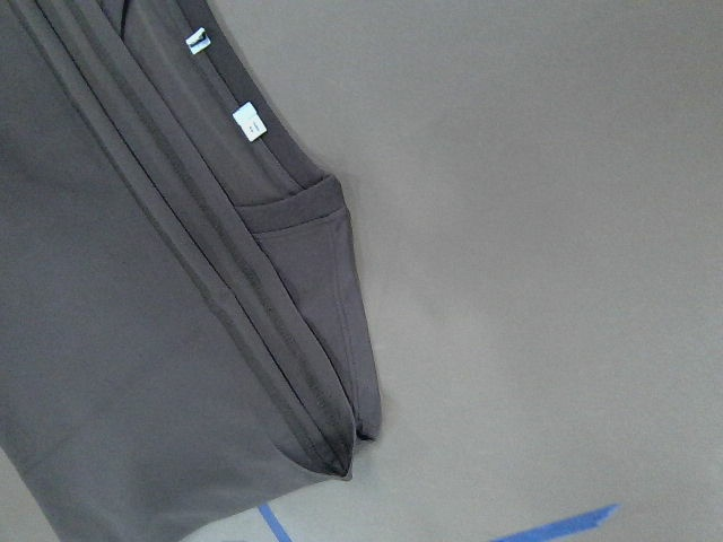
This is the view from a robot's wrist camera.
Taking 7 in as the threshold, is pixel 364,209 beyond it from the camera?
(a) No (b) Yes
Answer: b
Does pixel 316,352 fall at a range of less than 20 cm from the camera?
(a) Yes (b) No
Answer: b
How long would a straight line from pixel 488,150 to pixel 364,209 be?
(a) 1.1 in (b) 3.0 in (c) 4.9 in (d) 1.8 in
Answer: b
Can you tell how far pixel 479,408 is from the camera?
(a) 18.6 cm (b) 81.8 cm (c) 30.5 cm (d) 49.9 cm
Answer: c
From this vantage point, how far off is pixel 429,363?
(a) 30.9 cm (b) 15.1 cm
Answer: a
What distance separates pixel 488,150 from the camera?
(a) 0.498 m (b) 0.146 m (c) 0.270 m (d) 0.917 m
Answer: c
